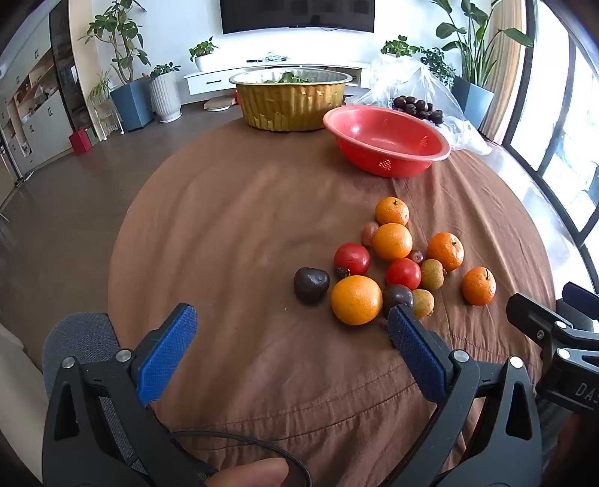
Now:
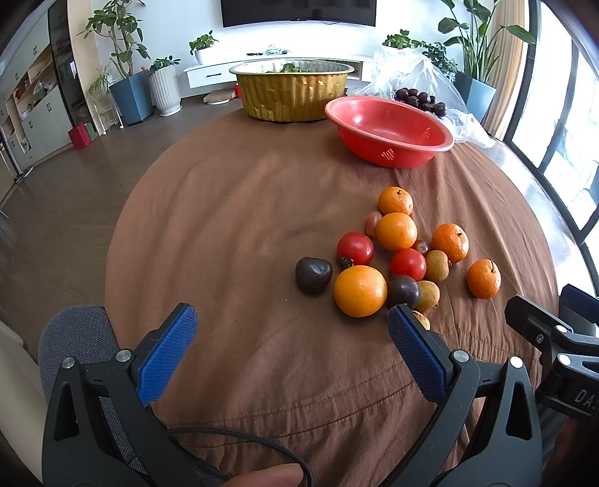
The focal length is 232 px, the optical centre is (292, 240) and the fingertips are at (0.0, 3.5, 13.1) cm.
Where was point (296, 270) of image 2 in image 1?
[295, 280]
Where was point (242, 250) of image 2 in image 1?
[242, 260]
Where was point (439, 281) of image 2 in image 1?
[434, 290]
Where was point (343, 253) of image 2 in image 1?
[340, 263]
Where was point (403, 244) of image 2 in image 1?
[398, 254]
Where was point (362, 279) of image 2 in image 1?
[358, 289]
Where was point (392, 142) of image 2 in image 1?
[389, 153]
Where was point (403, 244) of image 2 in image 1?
[399, 254]
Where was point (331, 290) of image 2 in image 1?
[328, 299]
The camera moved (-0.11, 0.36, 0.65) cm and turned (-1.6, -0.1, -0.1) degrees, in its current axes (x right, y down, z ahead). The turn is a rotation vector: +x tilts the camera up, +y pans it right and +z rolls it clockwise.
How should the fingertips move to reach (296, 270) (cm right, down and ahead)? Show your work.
Same point in image 1: (295, 280)
Lens distortion: small
Without the rotation = (295, 280) rotated by (1.6, 0.1, 0.1) degrees = (295, 273)
Shift in y = 273 - 270 = 3 px, too small to triangulate
Depth by eye ≈ 18.1 cm
Right of the camera = (x - centre x) × depth / focal length = (296 - 292) × 18.1 / 232 = 0.3 cm
Down from the camera = (y - centre y) × depth / focal length = (270 - 240) × 18.1 / 232 = 2.3 cm
Offset = (right, down, depth) - fingertips = (0.3, 2.3, 18.1) - (0.0, 3.5, 13.1) = (0.3, -1.2, 5.0) cm
Between the fingers? no
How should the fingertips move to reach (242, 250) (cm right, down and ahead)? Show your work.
Same point in image 1: (242, 260)
Lens distortion: small
Without the rotation = (242, 260) rotated by (1.6, 0.1, 0.1) degrees = (242, 253)
Shift in y = 253 - 250 = 3 px, too small to triangulate
Depth by eye ≈ 21.0 cm
Right of the camera = (x - centre x) × depth / focal length = (242 - 292) × 21.0 / 232 = -4.5 cm
Down from the camera = (y - centre y) × depth / focal length = (250 - 240) × 21.0 / 232 = 0.9 cm
Offset = (right, down, depth) - fingertips = (-4.5, 0.9, 21.0) - (0.0, 3.5, 13.1) = (-4.5, -2.6, 7.9) cm
Between the fingers? no
